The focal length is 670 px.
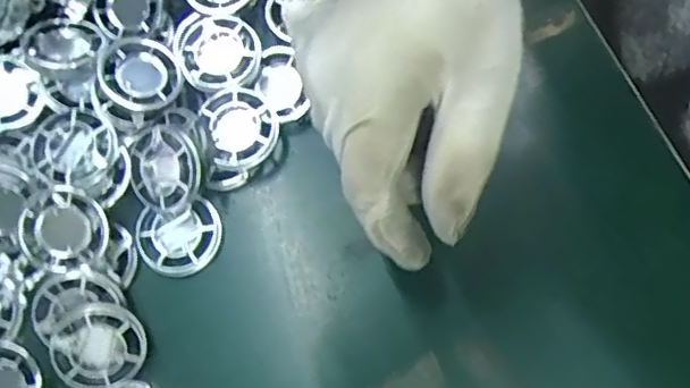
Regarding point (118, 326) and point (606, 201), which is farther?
point (606, 201)

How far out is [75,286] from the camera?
0.294 metres

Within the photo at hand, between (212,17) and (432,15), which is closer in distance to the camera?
(432,15)

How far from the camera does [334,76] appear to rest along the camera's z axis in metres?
0.237

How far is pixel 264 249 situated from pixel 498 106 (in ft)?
0.435

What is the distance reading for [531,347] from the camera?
0.305m

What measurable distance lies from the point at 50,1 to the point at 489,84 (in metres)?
0.223

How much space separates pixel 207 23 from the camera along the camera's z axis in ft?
1.094

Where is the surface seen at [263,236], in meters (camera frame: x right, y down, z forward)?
(-0.039, 0.020, 0.322)

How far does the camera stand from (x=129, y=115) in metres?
0.321

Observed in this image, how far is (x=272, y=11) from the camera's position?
337 millimetres

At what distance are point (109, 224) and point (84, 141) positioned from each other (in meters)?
0.040

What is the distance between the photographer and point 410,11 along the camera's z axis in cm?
23.5

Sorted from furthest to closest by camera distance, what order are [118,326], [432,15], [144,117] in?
[144,117], [118,326], [432,15]

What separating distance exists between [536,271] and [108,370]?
0.657 feet

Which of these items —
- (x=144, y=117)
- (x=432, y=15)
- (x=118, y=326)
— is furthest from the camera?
(x=144, y=117)

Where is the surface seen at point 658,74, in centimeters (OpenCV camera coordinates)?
(17.7, -6.7, 37.9)

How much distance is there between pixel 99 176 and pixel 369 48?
0.149 meters

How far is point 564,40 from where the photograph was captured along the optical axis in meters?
0.338

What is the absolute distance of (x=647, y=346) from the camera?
0.299 m

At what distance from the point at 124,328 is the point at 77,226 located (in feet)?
0.172

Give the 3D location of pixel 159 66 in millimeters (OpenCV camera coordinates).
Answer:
(-92, -63, 334)
